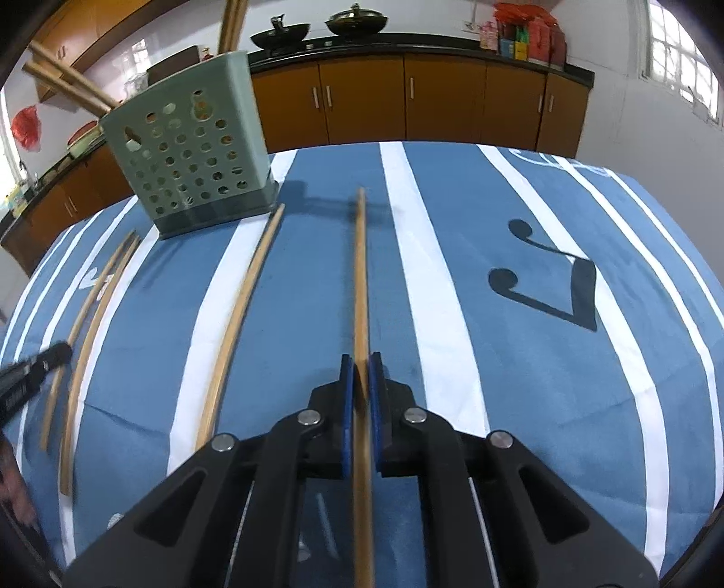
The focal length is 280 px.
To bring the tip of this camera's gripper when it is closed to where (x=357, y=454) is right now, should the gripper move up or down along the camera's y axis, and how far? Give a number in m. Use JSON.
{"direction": "down", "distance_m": 0.030}

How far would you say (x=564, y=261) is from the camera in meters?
0.167

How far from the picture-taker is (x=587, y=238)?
0.185 m

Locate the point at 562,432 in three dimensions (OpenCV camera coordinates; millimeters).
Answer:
(98, 67, 96)

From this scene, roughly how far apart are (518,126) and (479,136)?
0.252 m

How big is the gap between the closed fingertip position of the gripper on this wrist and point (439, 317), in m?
0.051

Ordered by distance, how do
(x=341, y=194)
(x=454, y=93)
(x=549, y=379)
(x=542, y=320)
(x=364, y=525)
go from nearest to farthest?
(x=364, y=525)
(x=549, y=379)
(x=542, y=320)
(x=341, y=194)
(x=454, y=93)

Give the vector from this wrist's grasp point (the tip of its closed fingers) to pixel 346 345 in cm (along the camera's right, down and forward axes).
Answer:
(-0.8, -1.1, 1.0)

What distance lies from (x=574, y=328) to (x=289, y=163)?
31.5 cm

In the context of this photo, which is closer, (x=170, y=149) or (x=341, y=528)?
(x=341, y=528)

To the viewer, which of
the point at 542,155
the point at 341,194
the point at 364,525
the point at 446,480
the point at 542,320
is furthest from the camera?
the point at 542,155

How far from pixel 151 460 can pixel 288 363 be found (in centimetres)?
10.1

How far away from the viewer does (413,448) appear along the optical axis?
6.9cm

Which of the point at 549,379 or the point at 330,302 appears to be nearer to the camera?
the point at 549,379

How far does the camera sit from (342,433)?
74 millimetres

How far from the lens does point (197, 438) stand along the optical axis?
0.107 m

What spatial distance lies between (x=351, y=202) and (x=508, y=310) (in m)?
0.149

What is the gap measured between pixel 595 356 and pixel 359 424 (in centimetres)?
14.1

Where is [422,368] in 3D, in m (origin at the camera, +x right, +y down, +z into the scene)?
(0.029, 0.035, 0.128)

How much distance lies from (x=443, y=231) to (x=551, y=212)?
12.5 cm

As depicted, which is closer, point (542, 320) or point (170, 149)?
point (542, 320)

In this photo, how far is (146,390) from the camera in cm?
12.4

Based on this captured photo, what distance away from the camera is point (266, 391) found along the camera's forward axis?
125 mm

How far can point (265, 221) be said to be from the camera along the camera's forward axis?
0.216 m

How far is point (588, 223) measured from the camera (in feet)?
0.651

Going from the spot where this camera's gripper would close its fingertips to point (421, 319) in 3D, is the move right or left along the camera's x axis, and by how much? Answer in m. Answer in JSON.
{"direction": "right", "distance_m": 0.031}

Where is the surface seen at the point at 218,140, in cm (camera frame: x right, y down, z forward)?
(-10.8, -11.7, 16.6)
